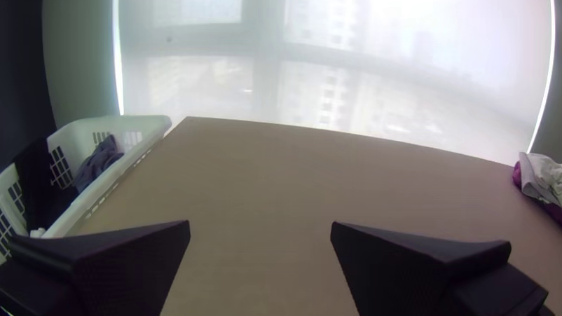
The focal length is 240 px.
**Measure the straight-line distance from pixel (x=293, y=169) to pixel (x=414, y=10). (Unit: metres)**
0.671 m

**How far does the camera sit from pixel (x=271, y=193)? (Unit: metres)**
0.348 m

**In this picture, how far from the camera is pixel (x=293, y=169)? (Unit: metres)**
0.410 m

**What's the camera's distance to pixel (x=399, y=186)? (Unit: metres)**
0.396 m

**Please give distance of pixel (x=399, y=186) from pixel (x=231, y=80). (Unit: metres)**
0.579 m

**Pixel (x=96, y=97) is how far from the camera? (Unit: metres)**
0.778 m

